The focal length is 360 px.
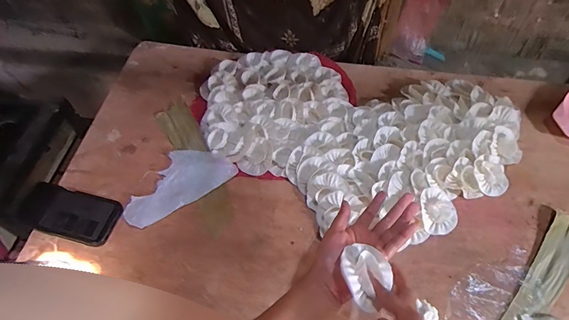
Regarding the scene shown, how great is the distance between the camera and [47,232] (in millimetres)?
600

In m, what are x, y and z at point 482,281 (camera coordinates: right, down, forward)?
(0.307, 0.189, 0.540)

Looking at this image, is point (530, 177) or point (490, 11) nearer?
point (530, 177)

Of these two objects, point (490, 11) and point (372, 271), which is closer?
point (372, 271)

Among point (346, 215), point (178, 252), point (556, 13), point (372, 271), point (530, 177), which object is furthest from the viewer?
point (556, 13)

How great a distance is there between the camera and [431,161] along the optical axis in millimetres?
643

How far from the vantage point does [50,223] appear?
0.601 metres

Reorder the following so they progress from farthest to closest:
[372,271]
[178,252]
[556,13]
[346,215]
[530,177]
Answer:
[556,13]
[530,177]
[178,252]
[346,215]
[372,271]

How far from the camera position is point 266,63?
813 mm

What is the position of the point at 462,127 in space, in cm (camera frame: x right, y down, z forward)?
(33.7, -6.0, 68.1)

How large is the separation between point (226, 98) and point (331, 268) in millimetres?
439

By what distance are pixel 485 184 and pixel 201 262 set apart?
50.1 centimetres

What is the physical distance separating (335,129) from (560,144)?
1.402ft

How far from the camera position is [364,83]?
79.2 centimetres

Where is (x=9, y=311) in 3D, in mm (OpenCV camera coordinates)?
(-401, 222, 531)

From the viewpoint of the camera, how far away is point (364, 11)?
0.732m

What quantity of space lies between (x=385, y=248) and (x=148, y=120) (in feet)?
1.717

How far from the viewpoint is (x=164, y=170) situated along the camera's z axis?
663mm

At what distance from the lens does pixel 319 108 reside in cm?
73.0

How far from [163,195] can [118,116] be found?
0.215 metres

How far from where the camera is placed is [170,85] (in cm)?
78.9

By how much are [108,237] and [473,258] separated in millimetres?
589
